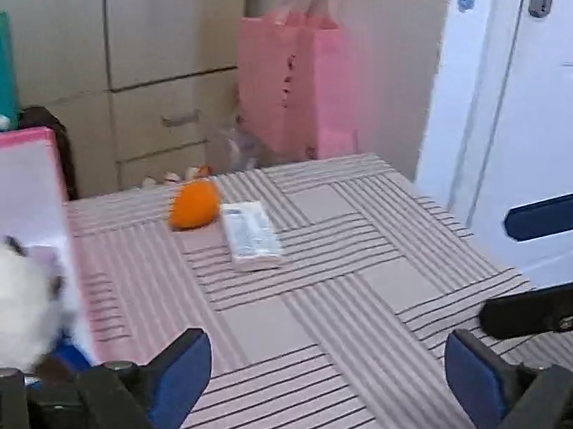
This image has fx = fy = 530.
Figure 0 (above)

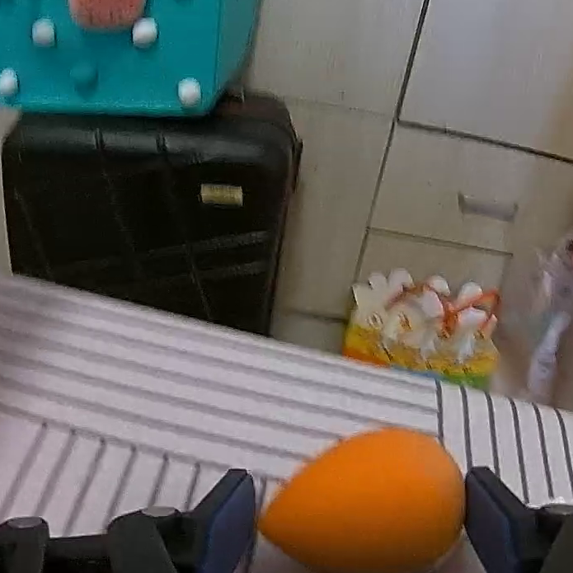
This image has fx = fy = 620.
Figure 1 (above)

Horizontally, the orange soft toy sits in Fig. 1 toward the right.
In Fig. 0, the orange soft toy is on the left.
